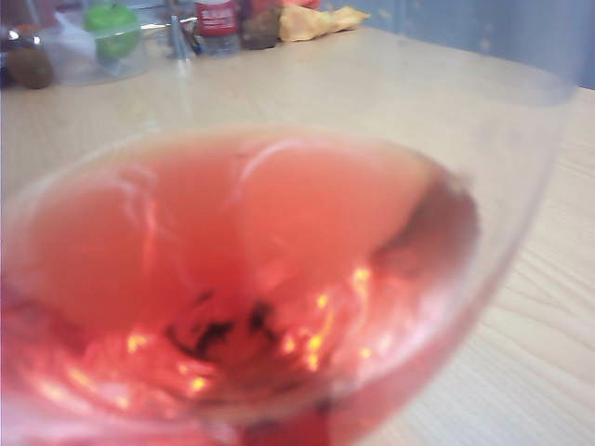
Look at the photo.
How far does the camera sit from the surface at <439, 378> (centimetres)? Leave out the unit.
18.9
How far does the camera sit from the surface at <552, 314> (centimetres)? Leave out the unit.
21.6
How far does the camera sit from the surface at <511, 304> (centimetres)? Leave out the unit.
22.4
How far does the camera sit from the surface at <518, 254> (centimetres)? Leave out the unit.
25.8
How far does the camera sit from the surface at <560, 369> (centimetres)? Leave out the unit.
18.8
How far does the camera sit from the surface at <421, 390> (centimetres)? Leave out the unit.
18.8
